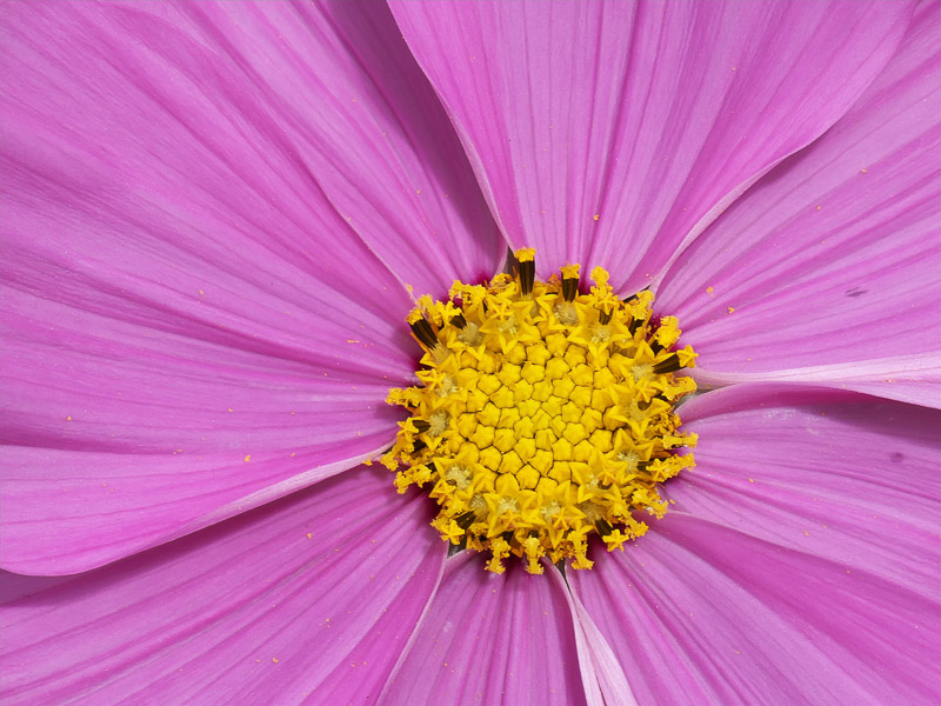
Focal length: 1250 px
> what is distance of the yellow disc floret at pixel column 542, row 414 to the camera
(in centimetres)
The yellow disc floret at pixel column 542, row 414 sits about 5.6 cm away.
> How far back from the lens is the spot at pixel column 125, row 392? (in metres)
The camera is 0.053 m from the spot at pixel column 125, row 392.
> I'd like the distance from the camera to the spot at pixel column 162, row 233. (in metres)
It's about 0.053 m away.
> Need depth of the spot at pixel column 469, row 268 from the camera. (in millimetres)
59 mm, roughly.
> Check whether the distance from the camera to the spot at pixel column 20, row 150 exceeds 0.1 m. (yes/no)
no
